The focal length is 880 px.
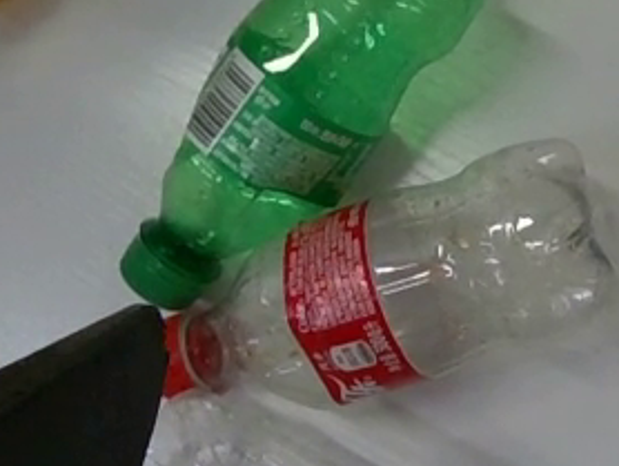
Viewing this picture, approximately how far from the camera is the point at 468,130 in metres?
0.307

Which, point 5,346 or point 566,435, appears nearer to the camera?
point 566,435

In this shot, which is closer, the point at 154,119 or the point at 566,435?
the point at 566,435

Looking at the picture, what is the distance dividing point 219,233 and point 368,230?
0.059m

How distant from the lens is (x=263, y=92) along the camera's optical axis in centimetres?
26.6

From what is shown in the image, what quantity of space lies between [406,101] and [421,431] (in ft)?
0.384

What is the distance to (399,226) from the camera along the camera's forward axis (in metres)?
0.259

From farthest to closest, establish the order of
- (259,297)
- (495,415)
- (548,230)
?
(495,415) → (259,297) → (548,230)

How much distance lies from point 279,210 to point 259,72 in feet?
0.149

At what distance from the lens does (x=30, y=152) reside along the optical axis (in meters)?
0.357

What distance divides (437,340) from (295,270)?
0.048m

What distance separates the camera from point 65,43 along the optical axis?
0.357 metres

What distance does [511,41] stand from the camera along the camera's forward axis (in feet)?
1.000

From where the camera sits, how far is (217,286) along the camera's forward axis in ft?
1.022

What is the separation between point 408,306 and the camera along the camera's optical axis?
0.252m

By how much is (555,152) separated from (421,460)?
119 mm

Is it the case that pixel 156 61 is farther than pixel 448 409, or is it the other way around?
pixel 156 61

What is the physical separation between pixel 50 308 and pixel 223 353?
80mm

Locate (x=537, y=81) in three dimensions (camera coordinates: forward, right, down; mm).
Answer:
(301, 80, -54)

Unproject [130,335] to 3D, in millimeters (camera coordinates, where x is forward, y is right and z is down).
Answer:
(140, -27, 16)

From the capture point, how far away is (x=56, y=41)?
0.358m

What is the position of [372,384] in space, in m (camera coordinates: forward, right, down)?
(0.272, 0.020, 0.047)

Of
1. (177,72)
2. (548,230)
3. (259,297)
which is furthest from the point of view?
(177,72)
